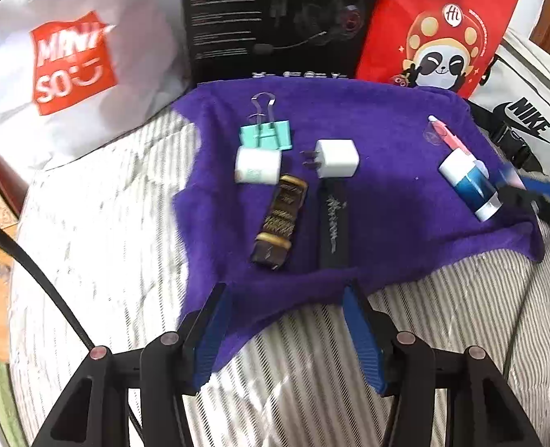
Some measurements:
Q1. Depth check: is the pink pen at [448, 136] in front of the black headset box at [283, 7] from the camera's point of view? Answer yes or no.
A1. no

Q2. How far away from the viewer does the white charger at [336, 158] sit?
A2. 19 cm

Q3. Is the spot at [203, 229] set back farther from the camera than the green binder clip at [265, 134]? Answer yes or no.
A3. no

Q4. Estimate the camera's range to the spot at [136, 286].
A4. 16 cm

